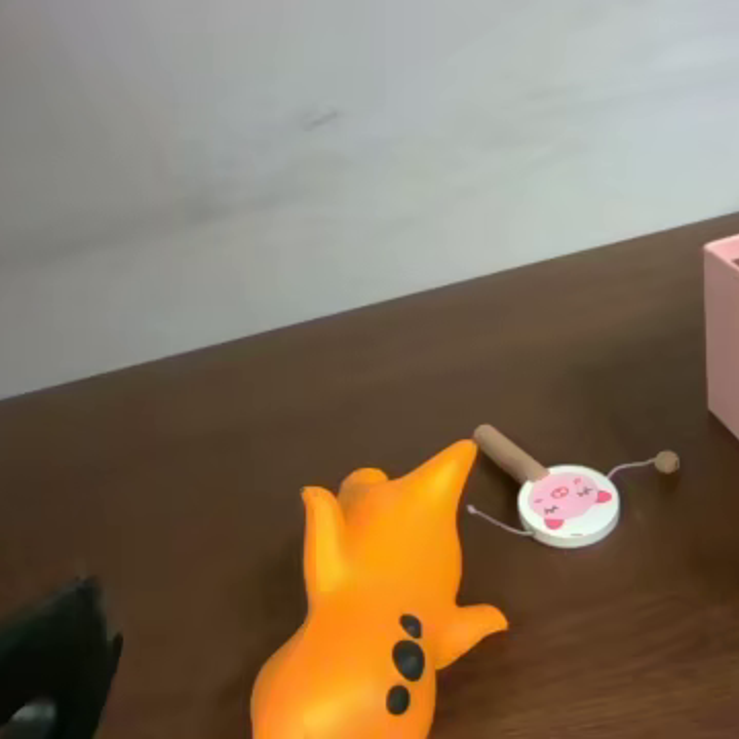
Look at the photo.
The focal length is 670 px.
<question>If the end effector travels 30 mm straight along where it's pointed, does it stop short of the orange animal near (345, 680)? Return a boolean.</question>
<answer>true</answer>
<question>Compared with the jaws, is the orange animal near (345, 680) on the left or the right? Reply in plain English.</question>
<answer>With the gripper as reference, the orange animal near (345, 680) sits to the left.</answer>
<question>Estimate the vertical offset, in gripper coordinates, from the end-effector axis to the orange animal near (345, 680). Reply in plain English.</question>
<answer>The up/down offset of the orange animal near (345, 680) from the tool axis, in the gripper frame, is 109 mm down.</answer>
